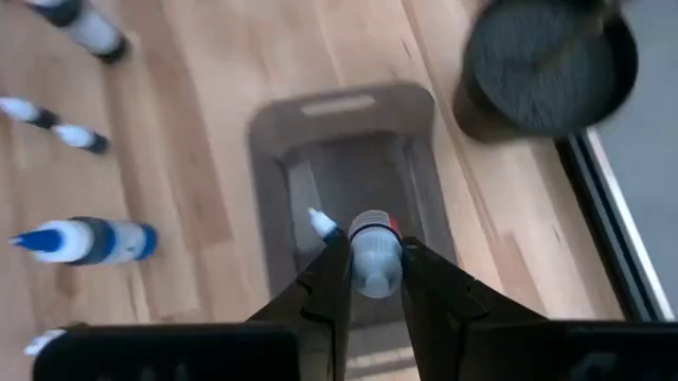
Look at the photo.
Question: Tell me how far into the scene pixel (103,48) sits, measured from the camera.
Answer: 31.3 cm

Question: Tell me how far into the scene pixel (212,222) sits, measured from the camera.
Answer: 31.4 cm

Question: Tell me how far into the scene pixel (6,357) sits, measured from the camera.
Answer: 29.3 cm

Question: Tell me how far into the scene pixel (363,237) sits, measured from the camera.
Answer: 10.0 cm

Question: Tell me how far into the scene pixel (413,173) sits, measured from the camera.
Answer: 32.2 cm

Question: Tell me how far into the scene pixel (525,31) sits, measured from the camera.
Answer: 24.9 cm

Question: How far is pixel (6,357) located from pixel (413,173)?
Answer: 39.0 cm

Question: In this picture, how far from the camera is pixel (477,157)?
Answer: 32.4 cm

